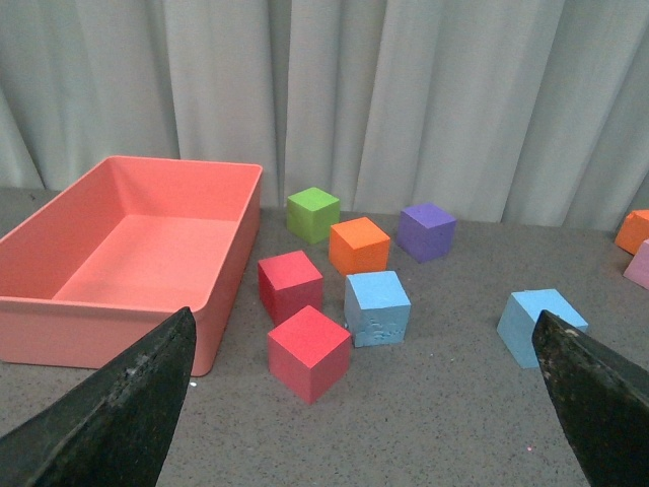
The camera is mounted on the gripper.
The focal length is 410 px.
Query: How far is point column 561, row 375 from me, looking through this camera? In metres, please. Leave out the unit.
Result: 0.089
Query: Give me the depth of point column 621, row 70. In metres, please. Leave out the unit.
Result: 0.567
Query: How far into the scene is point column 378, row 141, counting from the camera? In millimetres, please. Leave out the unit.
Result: 637
